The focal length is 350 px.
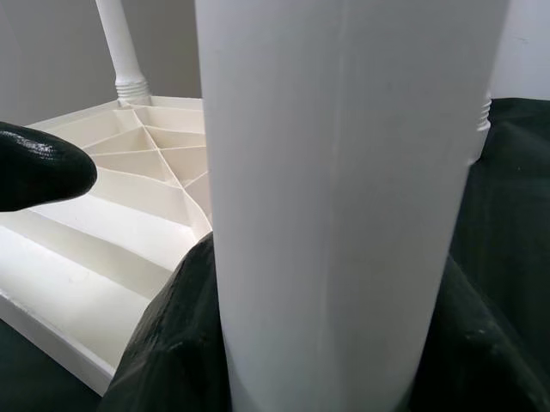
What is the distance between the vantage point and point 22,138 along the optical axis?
10.5 centimetres

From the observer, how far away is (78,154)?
0.11 metres

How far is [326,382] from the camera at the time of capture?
55mm

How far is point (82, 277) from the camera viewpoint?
0.23m

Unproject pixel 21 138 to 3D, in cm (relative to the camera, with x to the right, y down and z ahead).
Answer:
(-7.7, -1.9, 10.5)

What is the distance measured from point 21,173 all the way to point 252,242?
0.300 feet

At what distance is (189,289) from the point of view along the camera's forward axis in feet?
0.21

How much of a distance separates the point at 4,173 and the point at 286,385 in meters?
0.10

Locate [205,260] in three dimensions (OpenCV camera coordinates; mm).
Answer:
(-14, 12, 69)

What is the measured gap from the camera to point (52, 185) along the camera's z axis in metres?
0.11

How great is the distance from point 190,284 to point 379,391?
37 millimetres

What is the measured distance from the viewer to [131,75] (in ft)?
1.57

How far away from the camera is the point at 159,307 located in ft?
0.20

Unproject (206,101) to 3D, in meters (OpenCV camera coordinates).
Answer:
(-0.012, -0.017, 0.059)

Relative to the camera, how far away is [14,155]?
0.10 m

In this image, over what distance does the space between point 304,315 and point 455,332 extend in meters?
0.03

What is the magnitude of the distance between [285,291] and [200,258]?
0.079ft

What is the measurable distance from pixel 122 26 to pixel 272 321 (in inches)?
20.40
